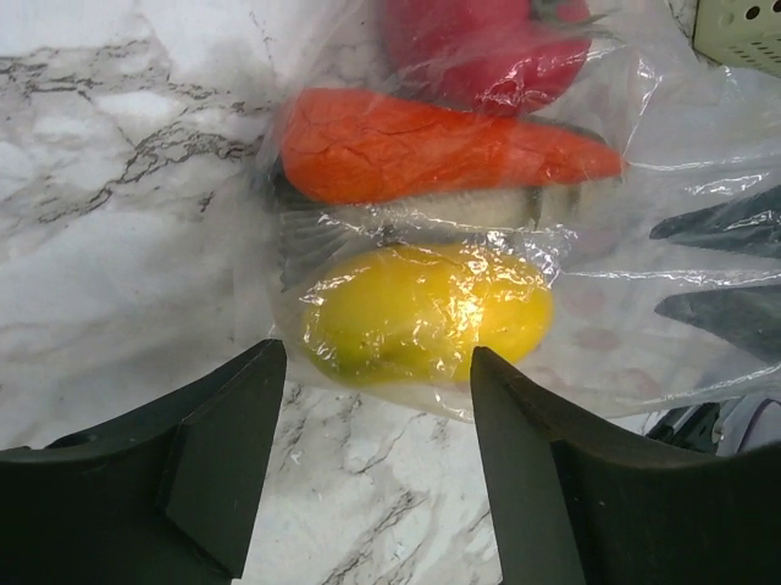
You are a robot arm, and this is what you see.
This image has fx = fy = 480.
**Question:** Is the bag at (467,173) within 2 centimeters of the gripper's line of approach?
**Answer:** No

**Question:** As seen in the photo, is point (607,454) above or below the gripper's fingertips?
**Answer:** Point (607,454) appears below the gripper's fingertips in the photo.

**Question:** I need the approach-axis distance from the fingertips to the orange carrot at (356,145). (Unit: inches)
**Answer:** It's 2.3 inches.

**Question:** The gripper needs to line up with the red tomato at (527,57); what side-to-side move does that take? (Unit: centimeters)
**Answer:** It comes to 5.5 centimeters to the right.

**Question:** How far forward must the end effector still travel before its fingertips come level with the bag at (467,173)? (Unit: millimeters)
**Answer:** That'd be 69 millimeters.

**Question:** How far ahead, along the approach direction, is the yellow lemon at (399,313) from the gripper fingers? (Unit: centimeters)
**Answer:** It's 1.8 centimeters.

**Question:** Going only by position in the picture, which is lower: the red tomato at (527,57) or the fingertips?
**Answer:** In the picture, the fingertips appear lower than the red tomato at (527,57).

